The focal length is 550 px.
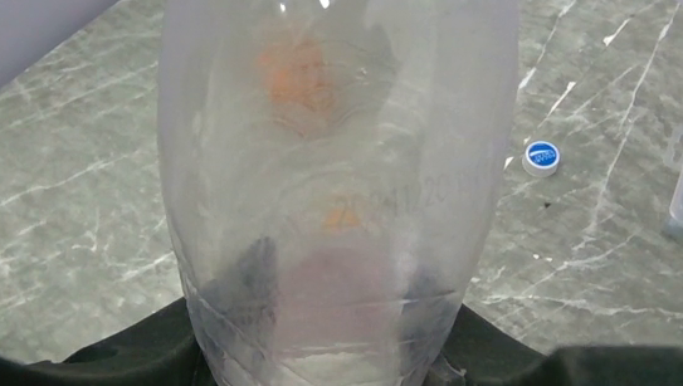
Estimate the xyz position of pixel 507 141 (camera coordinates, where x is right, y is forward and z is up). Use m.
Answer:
(0.156, 0.509, 0.048)

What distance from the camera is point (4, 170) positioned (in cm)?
57.0

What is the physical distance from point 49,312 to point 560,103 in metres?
0.51

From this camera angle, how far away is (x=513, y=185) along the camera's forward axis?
1.603ft

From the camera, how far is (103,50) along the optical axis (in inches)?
25.17

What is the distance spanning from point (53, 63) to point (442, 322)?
0.68 meters

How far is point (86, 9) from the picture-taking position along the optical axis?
67.6 centimetres

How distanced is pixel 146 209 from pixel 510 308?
13.48 inches

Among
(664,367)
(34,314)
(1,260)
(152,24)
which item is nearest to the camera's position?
(664,367)

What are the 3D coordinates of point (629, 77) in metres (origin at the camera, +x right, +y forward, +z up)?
(0.285, 0.531, 0.115)

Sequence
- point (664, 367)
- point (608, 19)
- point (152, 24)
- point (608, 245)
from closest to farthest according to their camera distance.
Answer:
point (664, 367)
point (608, 245)
point (608, 19)
point (152, 24)

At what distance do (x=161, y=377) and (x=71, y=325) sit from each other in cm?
47.4

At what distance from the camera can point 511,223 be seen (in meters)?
0.47

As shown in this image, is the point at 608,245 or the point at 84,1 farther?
the point at 84,1

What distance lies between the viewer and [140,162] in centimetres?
55.2

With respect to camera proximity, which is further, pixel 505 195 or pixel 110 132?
pixel 110 132

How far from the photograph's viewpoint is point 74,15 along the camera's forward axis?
67.1 cm

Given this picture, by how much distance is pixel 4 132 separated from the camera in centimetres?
59.5

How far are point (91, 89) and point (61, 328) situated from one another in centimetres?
27.2

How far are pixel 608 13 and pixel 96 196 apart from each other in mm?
564

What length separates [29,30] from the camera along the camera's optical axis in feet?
2.10

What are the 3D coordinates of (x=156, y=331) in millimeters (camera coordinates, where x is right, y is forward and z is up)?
(-29, 86, -22)

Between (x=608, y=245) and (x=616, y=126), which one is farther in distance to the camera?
(x=616, y=126)
